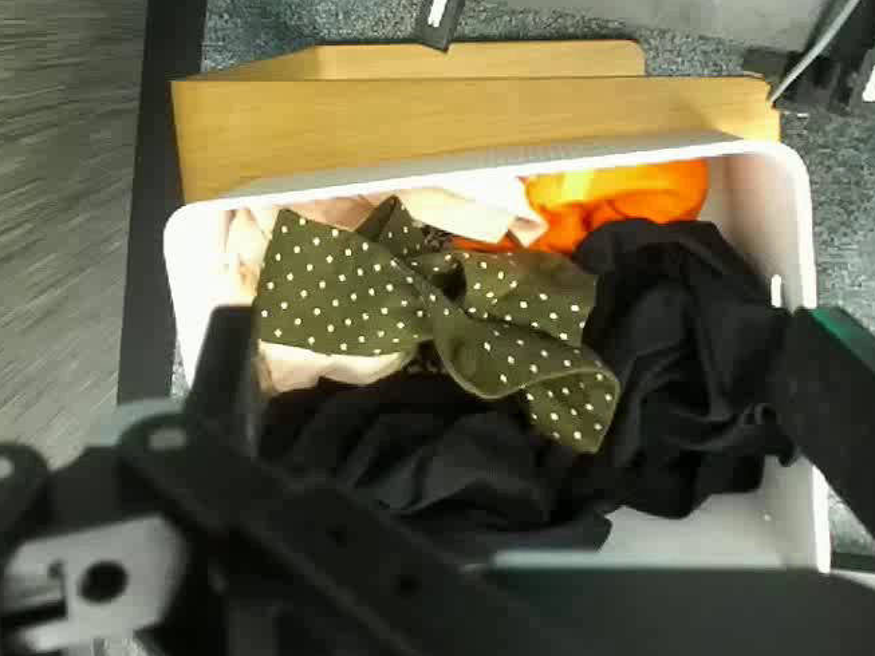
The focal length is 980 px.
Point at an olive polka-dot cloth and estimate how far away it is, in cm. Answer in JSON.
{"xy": [369, 295], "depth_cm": 60.8}
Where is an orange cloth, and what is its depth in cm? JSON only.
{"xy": [588, 197], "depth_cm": 66.5}
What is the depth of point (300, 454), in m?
0.660
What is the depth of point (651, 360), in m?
0.632
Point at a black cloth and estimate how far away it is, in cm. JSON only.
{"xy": [440, 455], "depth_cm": 62.5}
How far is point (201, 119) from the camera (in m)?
0.781
